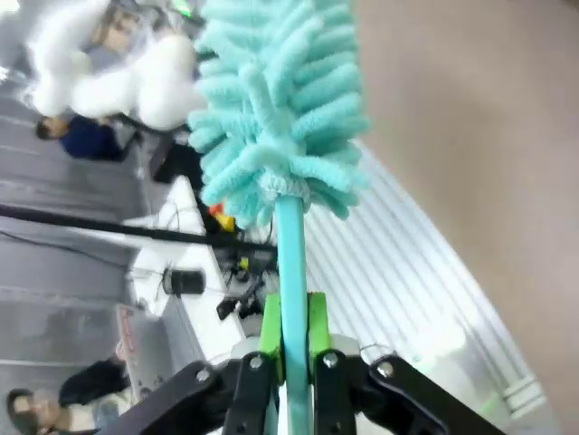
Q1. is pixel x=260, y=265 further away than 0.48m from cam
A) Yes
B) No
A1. A) Yes

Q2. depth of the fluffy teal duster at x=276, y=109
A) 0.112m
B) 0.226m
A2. A) 0.112m

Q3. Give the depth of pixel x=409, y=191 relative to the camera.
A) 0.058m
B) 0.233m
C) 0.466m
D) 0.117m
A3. C) 0.466m

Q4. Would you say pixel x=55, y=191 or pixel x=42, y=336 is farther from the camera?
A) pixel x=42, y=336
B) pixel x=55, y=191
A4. B) pixel x=55, y=191

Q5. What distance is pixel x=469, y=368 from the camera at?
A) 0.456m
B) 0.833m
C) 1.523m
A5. A) 0.456m

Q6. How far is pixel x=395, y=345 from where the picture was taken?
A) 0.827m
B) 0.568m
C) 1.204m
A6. B) 0.568m

